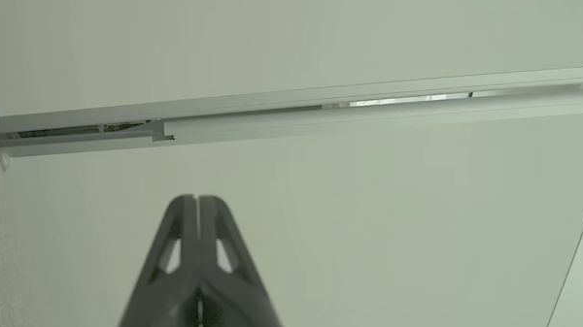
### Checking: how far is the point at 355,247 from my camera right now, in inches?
35.2

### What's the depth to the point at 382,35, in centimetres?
73.9

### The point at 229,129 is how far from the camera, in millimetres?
752

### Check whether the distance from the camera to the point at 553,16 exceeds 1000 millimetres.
No

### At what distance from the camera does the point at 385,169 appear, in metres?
0.825

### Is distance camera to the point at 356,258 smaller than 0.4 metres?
No

